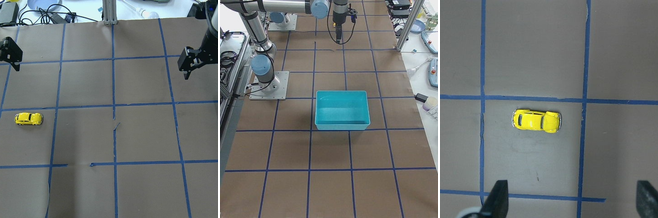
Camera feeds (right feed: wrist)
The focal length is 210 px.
Question: how far is the car @ (537,121) away from the gripper tips
(Unit: cm) A rough figure will do.
Answer: 31 centimetres

